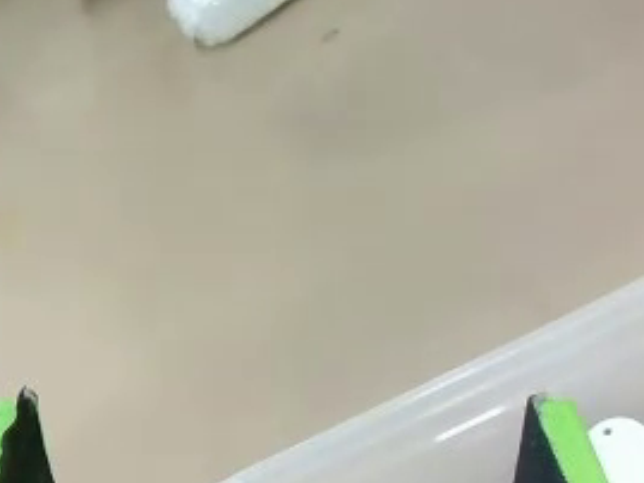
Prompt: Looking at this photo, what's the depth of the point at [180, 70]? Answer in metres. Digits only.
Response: 0.745

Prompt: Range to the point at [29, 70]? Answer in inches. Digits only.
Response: 33.3

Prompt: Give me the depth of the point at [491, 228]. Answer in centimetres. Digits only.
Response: 53.9

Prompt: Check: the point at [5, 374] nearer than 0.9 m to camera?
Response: yes

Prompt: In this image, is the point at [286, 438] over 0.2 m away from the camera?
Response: yes

